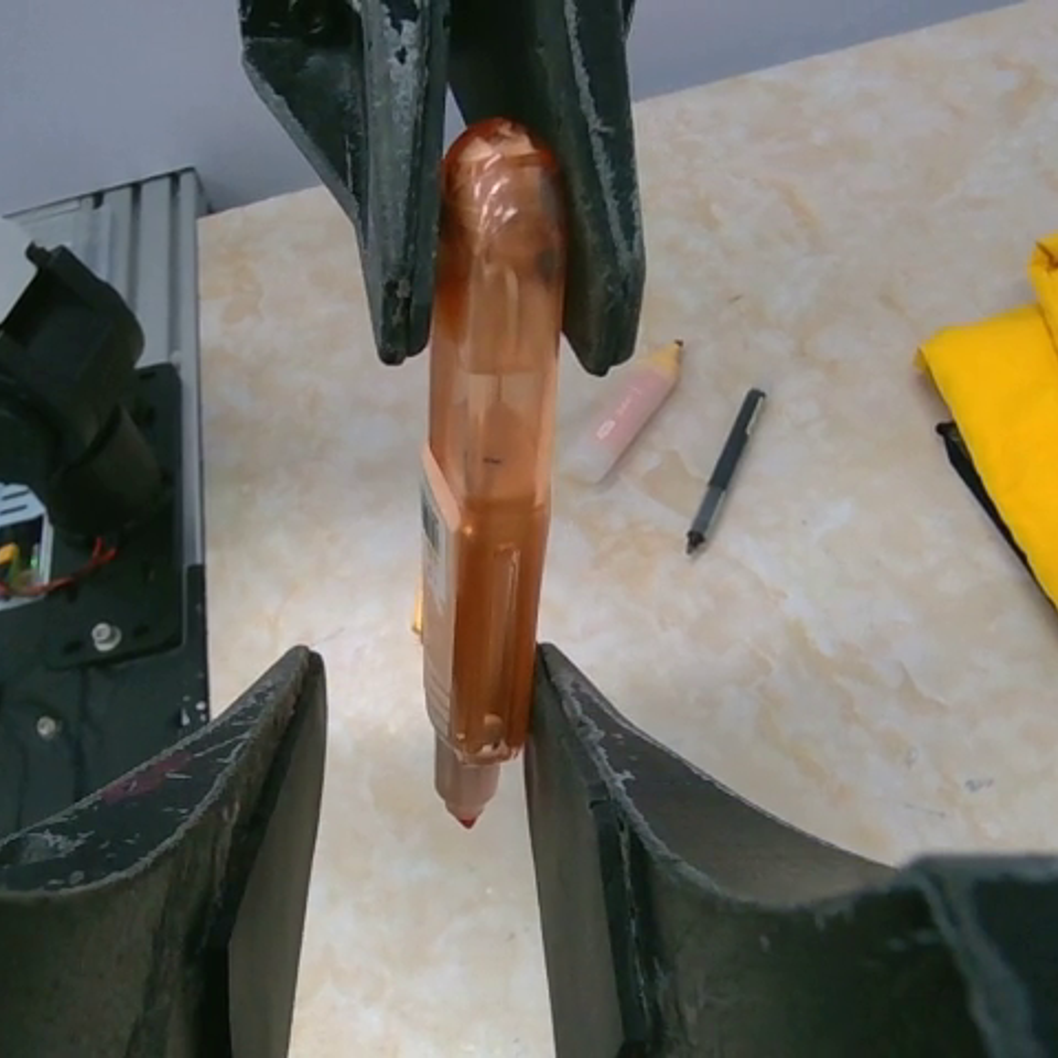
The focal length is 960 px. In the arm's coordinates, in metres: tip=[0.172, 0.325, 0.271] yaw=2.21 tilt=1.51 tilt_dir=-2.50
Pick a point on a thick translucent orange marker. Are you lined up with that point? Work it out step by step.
Thick translucent orange marker: at (488, 508)
Spot straight below the gripper: (425, 666)
Offset right in the image ≈ 0.014 m
Offset up in the image ≈ -0.006 m (measured parallel to the ground, though from here the point appears above the landing spot)
Image right, in the arm's axes = (cos(yaw), sin(yaw)) = (cos(2.21), sin(2.21)) = (-0.597, 0.803)
Image up, in the arm's axes = (-sin(yaw), cos(yaw)) = (-0.803, -0.597)
Move = offset right * image right + offset up * image up = 0.014 * (-0.597, 0.803) + (-0.006) * (-0.803, -0.597) = (-0.004, 0.015) m
Goal = tip + move = (0.172, 0.325) + (-0.004, 0.015) = (0.168, 0.340) m
Length of the move = sqrt((-0.004)^2 + 0.015^2) = 0.016 m
Lined up (within 0.02 m)? 0.016 < 0.02, so yes
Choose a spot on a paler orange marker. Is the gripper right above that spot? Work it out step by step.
Paler orange marker: at (624, 406)
Spot straight below the gripper: (425, 666)
Offset right in the image ≈ 0.063 m
Offset up in the image ≈ 0.273 m
Image right, in the arm's axes = (cos(yaw), sin(yaw)) = (cos(2.21), sin(2.21)) = (-0.597, 0.803)
Image up, in the arm's axes = (-sin(yaw), cos(yaw)) = (-0.803, -0.597)
Move = offset right * image right + offset up * image up = 0.063 * (-0.597, 0.803) + 0.273 * (-0.803, -0.597) = (-0.257, -0.112) m
Goal = tip + move = (0.172, 0.325) + (-0.257, -0.112) = (-0.085, 0.213) m
Length of the move = sqrt((-0.257)^2 + (-0.112)^2) = 0.280 m
Lined up (within 0.02 m)? 0.280 >= 0.02, so no
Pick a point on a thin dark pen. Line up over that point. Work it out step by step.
Thin dark pen: at (726, 468)
Spot straight below the gripper: (425, 666)
Offset right in the image ≈ 0.109 m
Offset up in the image ≈ 0.232 m
Image right, in the arm's axes = (cos(yaw), sin(yaw)) = (cos(2.21), sin(2.21)) = (-0.597, 0.803)
Image up, in the arm's axes = (-sin(yaw), cos(yaw)) = (-0.803, -0.597)
Move = offset right * image right + offset up * image up = 0.109 * (-0.597, 0.803) + 0.232 * (-0.803, -0.597) = (-0.251, -0.051) m
Goal = tip + move = (0.172, 0.325) + (-0.251, -0.051) = (-0.079, 0.274) m
Length of the move = sqrt((-0.251)^2 + (-0.051)^2) = 0.256 m
Already lined up (within 0.02 m)? 0.256 >= 0.02, so no
